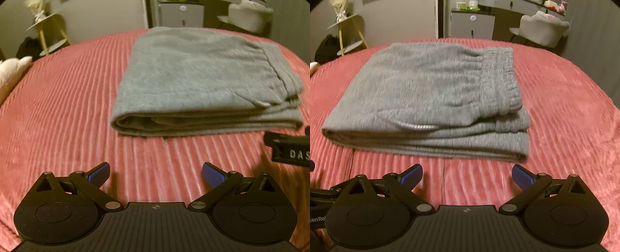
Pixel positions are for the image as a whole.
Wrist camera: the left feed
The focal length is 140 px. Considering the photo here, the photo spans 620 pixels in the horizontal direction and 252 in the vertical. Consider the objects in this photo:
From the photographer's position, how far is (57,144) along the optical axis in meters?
0.199

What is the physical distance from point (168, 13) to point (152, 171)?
1.403m

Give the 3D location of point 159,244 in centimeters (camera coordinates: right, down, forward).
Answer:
(0.2, 4.2, 4.1)

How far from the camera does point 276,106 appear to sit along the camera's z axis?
0.151m

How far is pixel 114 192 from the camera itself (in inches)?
6.16

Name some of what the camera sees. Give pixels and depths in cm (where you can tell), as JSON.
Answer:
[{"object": "pink ribbed bedspread", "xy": [64, 108], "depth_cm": 24.4}, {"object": "gold side table", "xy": [42, 39]}]

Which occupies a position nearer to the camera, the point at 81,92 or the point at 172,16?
the point at 81,92

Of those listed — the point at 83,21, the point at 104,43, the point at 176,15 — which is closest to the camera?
the point at 104,43

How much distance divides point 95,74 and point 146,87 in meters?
0.187

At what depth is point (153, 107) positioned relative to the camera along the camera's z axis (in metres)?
0.157

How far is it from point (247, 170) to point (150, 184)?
128 millimetres

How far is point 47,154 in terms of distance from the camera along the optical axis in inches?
7.44

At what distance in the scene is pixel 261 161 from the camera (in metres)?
0.161

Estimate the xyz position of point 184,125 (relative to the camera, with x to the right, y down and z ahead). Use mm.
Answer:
(38, -4, 181)

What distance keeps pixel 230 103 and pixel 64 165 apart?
0.235 m

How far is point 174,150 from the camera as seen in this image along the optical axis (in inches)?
7.24

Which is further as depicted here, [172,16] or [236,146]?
[172,16]

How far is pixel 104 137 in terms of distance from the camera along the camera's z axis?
0.201 m
